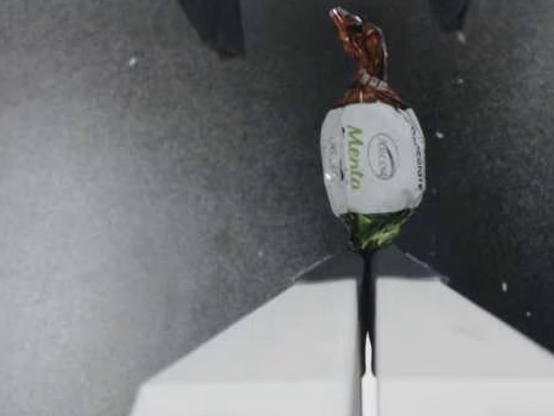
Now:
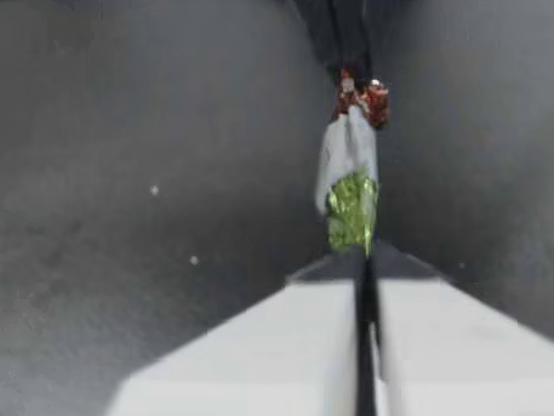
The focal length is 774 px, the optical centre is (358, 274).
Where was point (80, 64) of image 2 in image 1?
out of view
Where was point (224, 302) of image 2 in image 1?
[172, 135]
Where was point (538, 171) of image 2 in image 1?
out of view
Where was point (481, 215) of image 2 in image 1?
[487, 26]
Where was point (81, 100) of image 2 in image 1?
out of view
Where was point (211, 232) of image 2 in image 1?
[151, 38]
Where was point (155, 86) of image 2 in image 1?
out of view
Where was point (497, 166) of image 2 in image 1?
out of view
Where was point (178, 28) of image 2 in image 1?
out of view
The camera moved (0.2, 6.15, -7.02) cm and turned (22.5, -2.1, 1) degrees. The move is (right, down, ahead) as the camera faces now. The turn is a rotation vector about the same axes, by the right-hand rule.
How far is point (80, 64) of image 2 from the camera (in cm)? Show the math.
Same point in image 1: out of view, so can't triangulate
Depth by eye ≈ 52.5 cm
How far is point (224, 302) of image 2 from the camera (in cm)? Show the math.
Same point in image 1: (172, 135)
Lens distortion: small
Without the rotation = (172, 135) rotated by (-22.5, 2.1, -1) degrees = (201, 446)
Disparity in y = 446 - 302 = 144 px
Pixels from centre = 446 - 274 = 172 px
Depth = (focal length × move down - pixels from centre × move ahead) / disparity = (774 × 6.15 - 172 × (-7.02)) / 144 = (4760.1 - (-1207.44)) / 144 = 5967.54 / 144 = 41.4 cm
